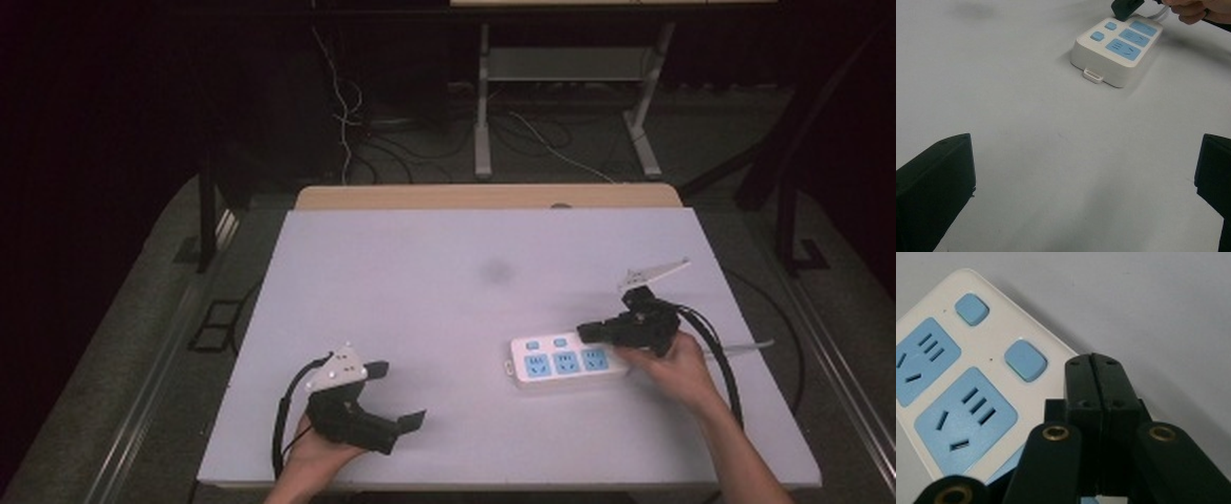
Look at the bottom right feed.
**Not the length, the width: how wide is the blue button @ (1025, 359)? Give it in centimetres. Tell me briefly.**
About 1.2 cm, judging by the image.

